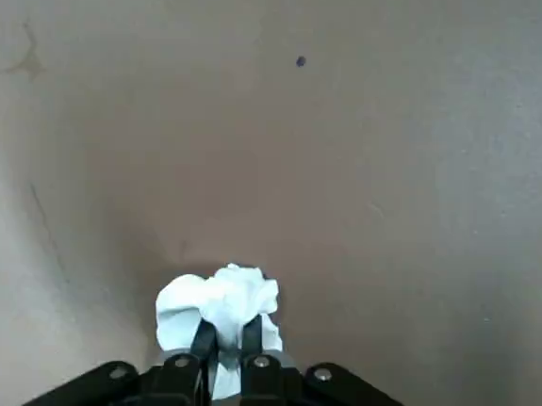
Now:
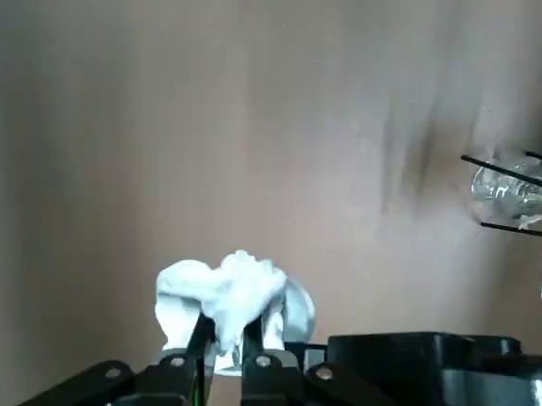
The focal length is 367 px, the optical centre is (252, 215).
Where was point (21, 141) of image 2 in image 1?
[468, 300]
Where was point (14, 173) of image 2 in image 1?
[450, 348]
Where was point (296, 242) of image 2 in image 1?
out of view
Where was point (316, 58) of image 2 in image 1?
out of view
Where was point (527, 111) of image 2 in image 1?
out of view
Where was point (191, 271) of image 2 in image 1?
moved
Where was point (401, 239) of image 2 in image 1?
out of view
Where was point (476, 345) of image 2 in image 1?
moved
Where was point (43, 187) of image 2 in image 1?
[490, 361]
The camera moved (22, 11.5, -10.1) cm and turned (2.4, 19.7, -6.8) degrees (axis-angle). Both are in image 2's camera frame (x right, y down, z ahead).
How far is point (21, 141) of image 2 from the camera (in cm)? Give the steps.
Match in image 1: (468, 300)
Lens distortion: small
Corrected for the turn = (468, 300) rotated by (-2.4, -19.7, 6.8) degrees = (313, 321)
Disparity in x = 313 - 21 = 292 px
Pixels from centre = 313 - 252 = 61 px
Depth = (focal length * move right - pixels from centre * move ahead) / disparity = (367 * 22 - 61 * (-10.1)) / 292 = (8074 - (-616.1)) / 292 = 8690.1 / 292 = 29.8 cm
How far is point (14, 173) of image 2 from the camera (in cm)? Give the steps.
Match in image 1: (450, 348)
Lens distortion: small
Corrected for the turn = (450, 348) rotated by (-2.4, -19.7, 6.8) degrees = (294, 364)
Disparity in x = 294 - 14 = 280 px
Pixels from centre = 294 - 252 = 42 px
Depth = (focal length * move right - pixels from centre * move ahead) / disparity = (367 * 22 - 42 * (-10.1)) / 280 = (8074 - (-424.2)) / 280 = 8498.2 / 280 = 30.4 cm
